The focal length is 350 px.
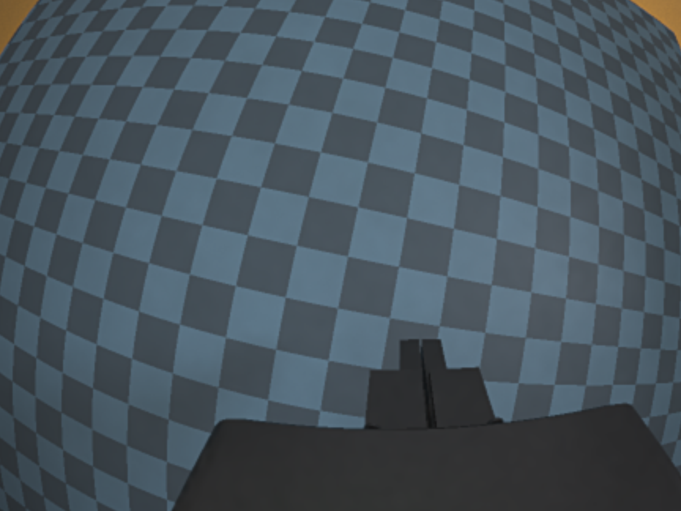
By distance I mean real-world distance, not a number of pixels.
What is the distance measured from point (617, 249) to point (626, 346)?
83mm

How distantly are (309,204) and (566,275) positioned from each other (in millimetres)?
191

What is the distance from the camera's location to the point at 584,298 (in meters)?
0.214

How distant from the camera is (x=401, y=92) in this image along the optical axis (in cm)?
23.5

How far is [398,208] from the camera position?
22.0 centimetres

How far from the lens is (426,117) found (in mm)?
232

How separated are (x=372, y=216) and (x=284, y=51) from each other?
151 millimetres

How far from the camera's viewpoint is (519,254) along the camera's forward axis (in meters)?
0.218

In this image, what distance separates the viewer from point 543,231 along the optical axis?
8.72 inches

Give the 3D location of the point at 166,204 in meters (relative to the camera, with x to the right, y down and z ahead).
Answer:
(-0.119, -0.033, 0.215)

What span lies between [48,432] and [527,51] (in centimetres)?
52.8

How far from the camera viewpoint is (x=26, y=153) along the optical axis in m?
0.218

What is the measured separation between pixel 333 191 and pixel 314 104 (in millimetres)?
68

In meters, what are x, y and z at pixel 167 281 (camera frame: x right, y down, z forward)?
(-0.113, 0.017, 0.207)

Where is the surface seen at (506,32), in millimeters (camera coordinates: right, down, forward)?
(150, -213, 253)

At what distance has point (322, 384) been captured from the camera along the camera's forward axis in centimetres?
20.1

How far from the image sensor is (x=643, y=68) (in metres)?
0.264
